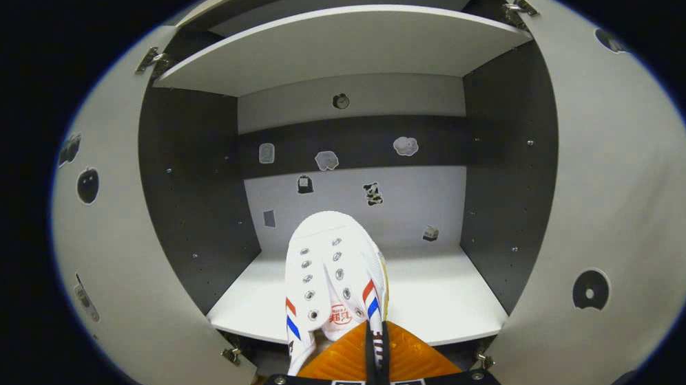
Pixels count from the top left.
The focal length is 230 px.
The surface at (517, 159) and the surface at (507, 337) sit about 10.9 inches from each other.
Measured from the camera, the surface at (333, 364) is 2.9 inches away.
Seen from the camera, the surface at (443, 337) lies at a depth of 8.1 inches.
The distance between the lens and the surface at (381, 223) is 18.1 inches.
